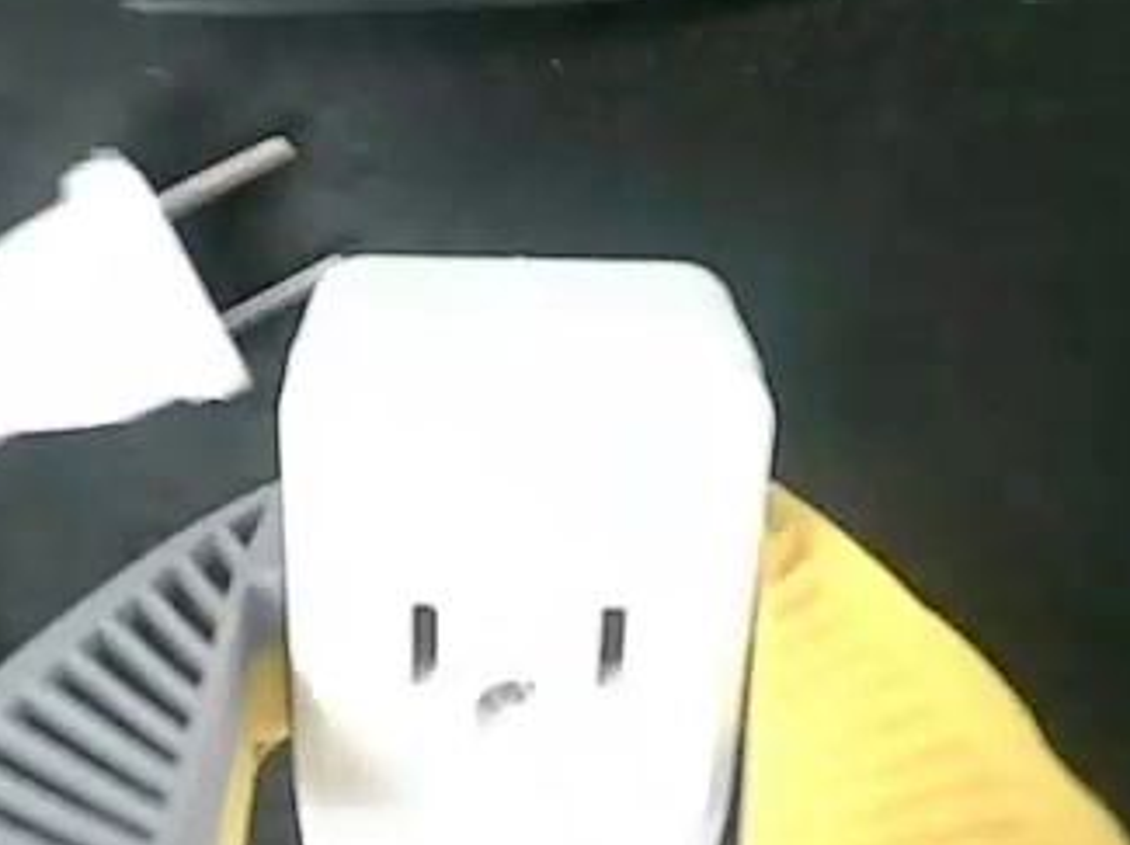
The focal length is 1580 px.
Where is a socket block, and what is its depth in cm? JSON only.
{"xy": [512, 446], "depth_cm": 9.9}
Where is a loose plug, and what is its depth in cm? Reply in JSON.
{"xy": [46, 345], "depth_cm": 14.3}
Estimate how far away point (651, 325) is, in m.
0.11
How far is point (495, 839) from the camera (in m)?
0.11
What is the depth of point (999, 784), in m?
0.09
